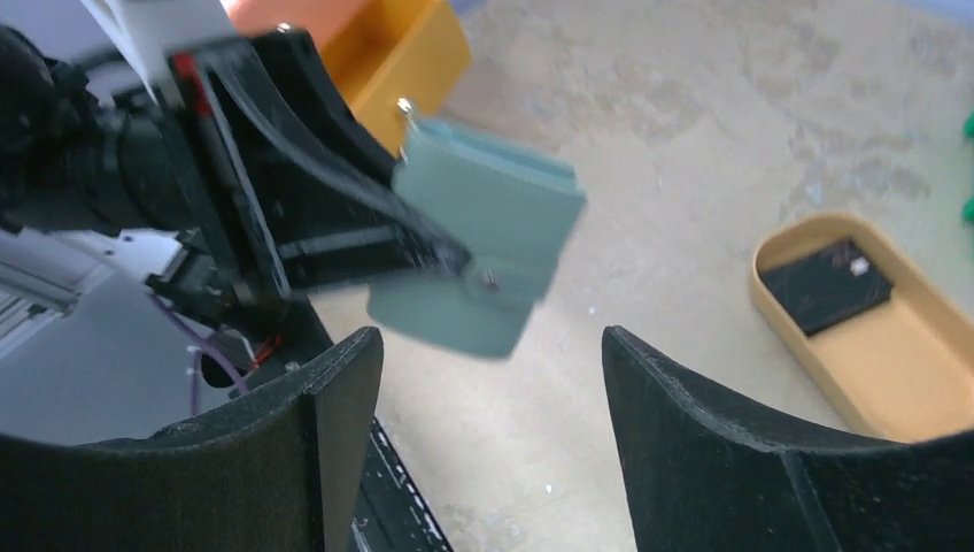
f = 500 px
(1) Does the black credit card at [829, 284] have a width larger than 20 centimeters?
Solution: Nope.
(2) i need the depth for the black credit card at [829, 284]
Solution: 40.2 centimeters.
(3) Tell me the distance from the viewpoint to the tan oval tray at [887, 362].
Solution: 38.3 centimeters.
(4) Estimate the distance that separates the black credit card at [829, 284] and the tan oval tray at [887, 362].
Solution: 7.1 centimeters.
